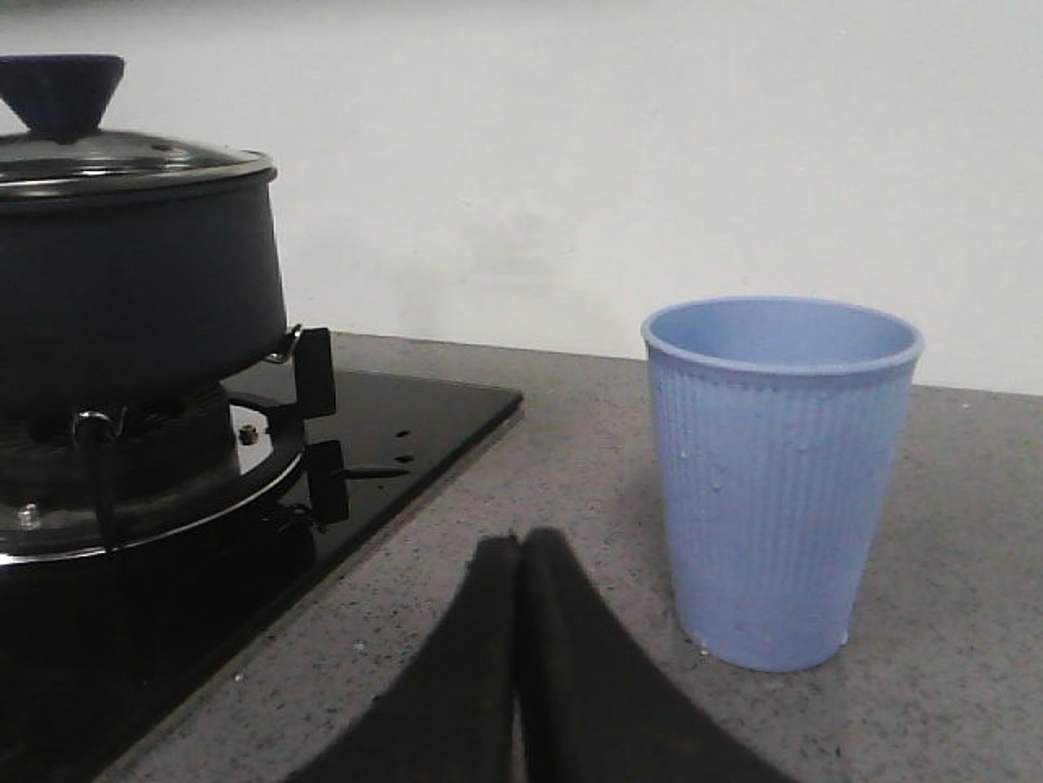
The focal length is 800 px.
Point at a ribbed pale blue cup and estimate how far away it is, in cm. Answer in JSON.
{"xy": [779, 395], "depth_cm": 21.1}
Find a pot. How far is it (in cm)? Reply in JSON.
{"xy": [142, 286], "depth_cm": 31.1}
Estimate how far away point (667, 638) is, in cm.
27.2
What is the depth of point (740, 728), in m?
0.233
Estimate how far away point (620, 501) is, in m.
0.369
